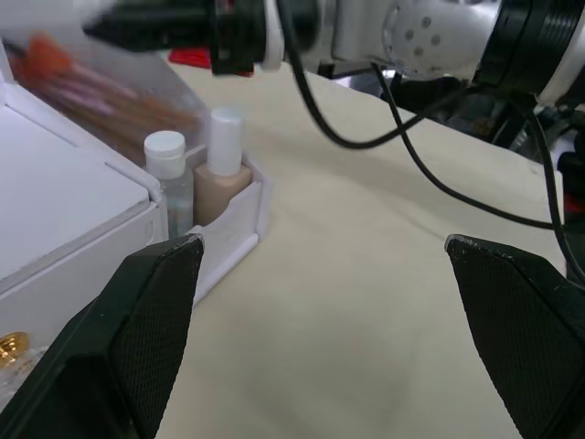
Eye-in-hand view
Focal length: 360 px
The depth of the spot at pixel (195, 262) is 9.5 cm.
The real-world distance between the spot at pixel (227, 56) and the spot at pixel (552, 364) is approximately 22.4 cm.
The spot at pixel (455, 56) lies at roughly 22.1 cm from the camera.
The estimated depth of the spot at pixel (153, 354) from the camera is 6.8 cm.
